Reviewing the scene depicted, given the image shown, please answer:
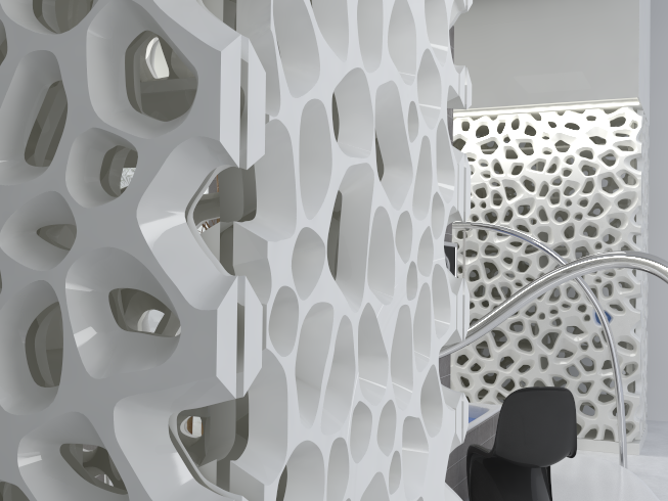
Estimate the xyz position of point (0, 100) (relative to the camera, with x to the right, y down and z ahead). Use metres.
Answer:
(-0.44, -0.20, 1.17)

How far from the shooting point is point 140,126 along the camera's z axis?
111 centimetres

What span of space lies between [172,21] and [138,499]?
1.88ft

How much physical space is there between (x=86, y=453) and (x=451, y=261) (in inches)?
117

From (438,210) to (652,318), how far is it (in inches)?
356

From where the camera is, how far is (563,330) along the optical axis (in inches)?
335

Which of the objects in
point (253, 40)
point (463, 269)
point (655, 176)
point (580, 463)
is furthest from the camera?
point (655, 176)

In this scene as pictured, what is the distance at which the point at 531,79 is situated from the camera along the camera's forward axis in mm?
8296

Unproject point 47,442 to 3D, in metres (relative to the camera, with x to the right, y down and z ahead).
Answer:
(-0.38, 0.25, 1.16)

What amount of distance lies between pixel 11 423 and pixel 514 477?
14.5 feet

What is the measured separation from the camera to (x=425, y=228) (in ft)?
6.05

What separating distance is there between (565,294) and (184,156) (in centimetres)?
783

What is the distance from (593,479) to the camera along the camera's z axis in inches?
257

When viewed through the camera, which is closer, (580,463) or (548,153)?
(580,463)

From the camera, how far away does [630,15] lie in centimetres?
801

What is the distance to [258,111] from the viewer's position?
3.74ft

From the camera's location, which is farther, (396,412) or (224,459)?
(396,412)

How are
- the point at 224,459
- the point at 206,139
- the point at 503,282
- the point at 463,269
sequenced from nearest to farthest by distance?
the point at 206,139 → the point at 224,459 → the point at 463,269 → the point at 503,282

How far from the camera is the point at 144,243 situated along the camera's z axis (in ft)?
3.54

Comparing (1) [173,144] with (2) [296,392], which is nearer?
(1) [173,144]

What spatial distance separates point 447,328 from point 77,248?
1083 millimetres

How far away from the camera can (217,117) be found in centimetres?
105

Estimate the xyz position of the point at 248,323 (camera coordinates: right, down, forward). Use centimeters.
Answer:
(-11, 9, 111)
